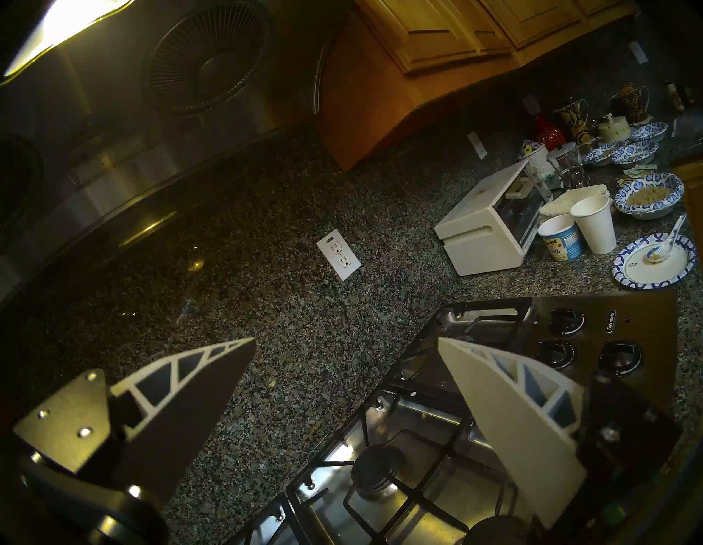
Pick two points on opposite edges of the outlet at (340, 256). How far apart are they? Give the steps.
True size ≈ 11.1 cm
Edges: (326, 236), (352, 273)
Size in pixels = √((352 − 326)² + (273 − 236)²) = 45 px
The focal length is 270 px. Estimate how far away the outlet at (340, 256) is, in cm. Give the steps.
Depth = focal length × true size / size in pixels = 270 × 11.1 / 45 = 66.6 cm
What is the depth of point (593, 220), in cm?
46.0
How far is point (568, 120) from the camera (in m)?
1.084
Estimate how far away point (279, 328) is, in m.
0.561
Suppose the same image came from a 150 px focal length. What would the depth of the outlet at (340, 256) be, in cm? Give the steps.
Depth = focal length × true size / size in pixels = 150 × 11.1 / 45 = 37.0 cm
